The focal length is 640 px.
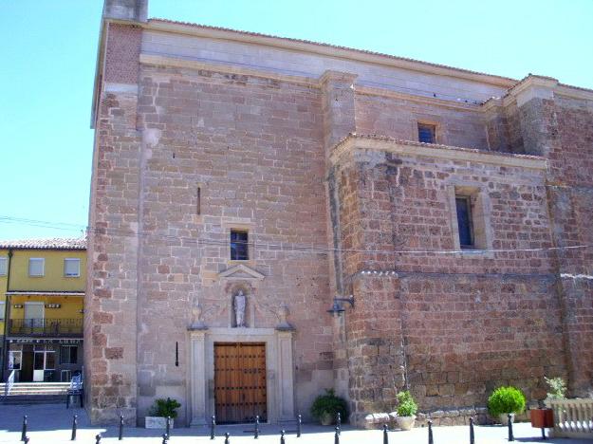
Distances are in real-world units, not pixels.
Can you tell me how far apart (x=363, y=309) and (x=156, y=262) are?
5235 millimetres

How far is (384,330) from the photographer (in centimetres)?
1514

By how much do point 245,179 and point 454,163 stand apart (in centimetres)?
575

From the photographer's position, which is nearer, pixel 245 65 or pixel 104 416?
pixel 104 416

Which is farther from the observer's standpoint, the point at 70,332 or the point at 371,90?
the point at 70,332

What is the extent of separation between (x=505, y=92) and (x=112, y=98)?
13.0 m

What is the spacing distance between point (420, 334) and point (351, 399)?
2.33 m

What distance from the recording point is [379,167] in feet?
53.7

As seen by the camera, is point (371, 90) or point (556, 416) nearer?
point (556, 416)

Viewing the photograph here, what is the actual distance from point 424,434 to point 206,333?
568 cm

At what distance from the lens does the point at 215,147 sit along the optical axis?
1708 centimetres

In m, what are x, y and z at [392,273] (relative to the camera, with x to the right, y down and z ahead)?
(2.35, 1.27, 15.59)

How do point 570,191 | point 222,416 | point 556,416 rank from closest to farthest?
1. point 556,416
2. point 222,416
3. point 570,191

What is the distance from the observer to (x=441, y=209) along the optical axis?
55.7 ft

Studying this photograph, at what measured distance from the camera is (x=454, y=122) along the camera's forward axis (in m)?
20.4

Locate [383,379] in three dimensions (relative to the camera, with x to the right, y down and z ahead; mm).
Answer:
(2034, 3681, 14812)

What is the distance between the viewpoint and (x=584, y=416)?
41.4 feet

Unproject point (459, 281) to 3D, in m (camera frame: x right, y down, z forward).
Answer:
(4.21, 1.53, 16.41)

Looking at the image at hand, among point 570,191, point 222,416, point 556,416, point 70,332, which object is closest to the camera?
point 556,416

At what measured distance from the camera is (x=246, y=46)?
60.1ft

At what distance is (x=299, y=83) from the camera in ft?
60.8

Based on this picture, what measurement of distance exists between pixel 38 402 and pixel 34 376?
12390mm

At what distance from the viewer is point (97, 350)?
14.6 metres
